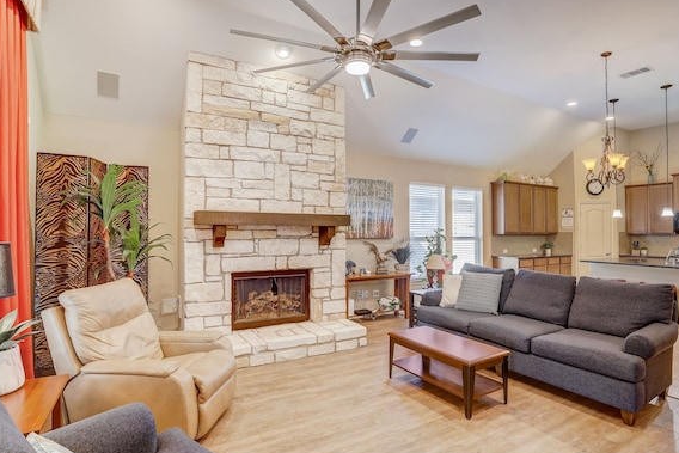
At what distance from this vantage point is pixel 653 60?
447 centimetres

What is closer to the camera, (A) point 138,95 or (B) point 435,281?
(A) point 138,95

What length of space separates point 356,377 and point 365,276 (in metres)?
2.08

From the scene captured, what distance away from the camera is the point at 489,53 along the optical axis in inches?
170

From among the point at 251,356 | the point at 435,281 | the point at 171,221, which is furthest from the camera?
the point at 435,281

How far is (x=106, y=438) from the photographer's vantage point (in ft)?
5.06

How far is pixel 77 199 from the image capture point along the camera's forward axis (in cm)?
390

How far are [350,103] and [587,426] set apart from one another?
4.36 m

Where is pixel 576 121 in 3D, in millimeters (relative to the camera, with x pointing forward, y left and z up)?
(6904, -4458, 1973)

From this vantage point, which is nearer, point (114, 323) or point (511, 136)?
point (114, 323)

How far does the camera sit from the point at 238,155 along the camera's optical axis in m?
4.33

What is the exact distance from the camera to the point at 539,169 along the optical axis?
782cm

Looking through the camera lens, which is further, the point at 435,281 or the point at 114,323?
the point at 435,281

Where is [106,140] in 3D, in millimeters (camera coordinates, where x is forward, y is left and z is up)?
(4514, 2721, 1008)

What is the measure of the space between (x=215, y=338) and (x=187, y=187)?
1.78 m

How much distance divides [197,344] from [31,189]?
2.42 meters

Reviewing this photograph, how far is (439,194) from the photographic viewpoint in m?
6.86

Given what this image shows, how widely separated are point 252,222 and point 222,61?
1.84 m

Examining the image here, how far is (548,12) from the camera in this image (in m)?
3.49

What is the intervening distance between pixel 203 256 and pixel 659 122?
8.62 meters

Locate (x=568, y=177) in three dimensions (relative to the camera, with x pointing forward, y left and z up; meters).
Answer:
(7.74, -4.82, 1.03)

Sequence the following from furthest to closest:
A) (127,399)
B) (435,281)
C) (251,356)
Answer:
(435,281)
(251,356)
(127,399)

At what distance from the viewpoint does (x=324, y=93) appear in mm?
4842
